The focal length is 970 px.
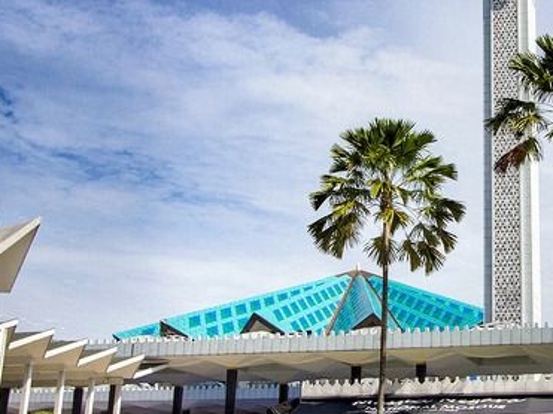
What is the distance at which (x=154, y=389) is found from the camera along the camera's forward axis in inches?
2565

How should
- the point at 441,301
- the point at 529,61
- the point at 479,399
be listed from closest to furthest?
the point at 529,61, the point at 479,399, the point at 441,301

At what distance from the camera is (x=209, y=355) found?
53420 millimetres

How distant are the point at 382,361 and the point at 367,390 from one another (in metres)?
5.27

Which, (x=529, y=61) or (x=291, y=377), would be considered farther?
(x=291, y=377)

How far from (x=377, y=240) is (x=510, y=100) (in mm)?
5216

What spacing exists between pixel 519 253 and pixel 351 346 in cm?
1300

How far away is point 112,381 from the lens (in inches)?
2037

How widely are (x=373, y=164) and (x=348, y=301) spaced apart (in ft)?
160

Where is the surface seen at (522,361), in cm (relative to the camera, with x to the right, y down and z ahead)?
(1363, 862, 5234)

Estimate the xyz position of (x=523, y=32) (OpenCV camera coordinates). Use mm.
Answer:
(16366, -11684, 62528)

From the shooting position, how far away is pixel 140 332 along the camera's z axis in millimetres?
70801

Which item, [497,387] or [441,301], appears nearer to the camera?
[497,387]

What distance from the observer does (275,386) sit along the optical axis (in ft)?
220

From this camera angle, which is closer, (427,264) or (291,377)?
(427,264)

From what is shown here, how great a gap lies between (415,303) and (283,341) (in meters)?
26.1

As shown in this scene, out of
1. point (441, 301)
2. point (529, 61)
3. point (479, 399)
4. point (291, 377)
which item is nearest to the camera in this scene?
point (529, 61)

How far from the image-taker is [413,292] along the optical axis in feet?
251

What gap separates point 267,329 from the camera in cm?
7092

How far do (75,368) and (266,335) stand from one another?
9693 millimetres

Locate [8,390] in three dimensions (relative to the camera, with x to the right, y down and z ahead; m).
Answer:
(-16.25, 11.45, 64.14)

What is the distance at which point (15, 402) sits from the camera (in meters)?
74.2

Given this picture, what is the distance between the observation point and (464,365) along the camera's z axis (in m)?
53.6
